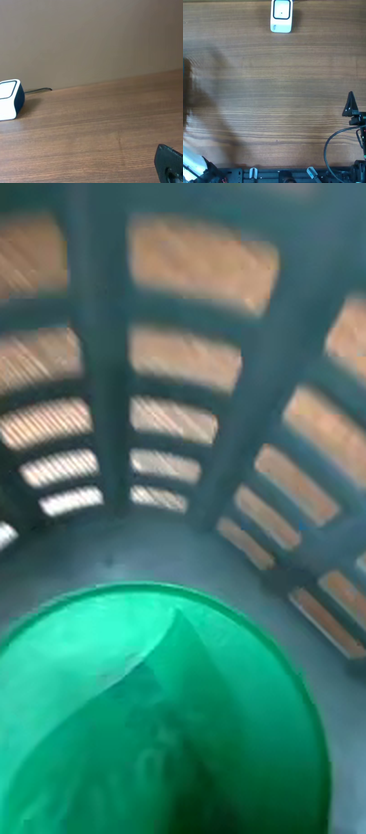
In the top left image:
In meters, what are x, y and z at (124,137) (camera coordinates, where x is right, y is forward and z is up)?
(0.068, 0.358, -0.098)

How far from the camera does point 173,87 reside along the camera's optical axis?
0.526 metres

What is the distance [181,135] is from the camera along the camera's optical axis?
13.60 inches

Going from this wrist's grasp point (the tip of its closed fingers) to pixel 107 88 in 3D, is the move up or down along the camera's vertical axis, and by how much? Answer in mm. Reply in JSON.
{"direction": "up", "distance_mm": 46}

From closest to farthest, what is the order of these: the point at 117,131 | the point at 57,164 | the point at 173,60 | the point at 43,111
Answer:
the point at 57,164
the point at 117,131
the point at 43,111
the point at 173,60

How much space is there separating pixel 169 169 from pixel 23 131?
41.2 cm

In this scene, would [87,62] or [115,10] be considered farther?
[87,62]

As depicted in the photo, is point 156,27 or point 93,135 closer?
point 93,135

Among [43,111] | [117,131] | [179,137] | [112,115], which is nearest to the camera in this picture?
[179,137]

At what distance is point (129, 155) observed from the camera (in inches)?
12.41

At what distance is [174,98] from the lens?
46.7 cm

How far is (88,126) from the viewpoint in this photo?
1.345ft

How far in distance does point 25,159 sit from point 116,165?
0.188 m

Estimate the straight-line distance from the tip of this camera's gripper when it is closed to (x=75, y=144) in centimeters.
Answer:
27.7

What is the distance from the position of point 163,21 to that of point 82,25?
26.2cm

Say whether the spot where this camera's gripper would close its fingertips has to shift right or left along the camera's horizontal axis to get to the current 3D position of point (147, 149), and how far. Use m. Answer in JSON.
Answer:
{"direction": "right", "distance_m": 0.115}

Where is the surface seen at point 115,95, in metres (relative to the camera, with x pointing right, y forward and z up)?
(0.073, 0.531, -0.012)

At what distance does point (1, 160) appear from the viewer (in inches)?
13.43

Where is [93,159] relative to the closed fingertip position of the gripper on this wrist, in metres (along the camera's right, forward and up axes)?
(0.013, 0.222, -0.095)

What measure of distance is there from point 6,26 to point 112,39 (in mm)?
355

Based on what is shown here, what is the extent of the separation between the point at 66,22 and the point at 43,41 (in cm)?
9.9

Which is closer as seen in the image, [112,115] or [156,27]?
[112,115]

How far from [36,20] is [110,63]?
0.292 meters

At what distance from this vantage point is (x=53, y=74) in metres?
0.609

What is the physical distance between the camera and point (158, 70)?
0.636m

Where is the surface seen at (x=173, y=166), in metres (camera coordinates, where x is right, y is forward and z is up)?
(0.038, 0.082, -0.036)

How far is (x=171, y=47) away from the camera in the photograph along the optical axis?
0.599m
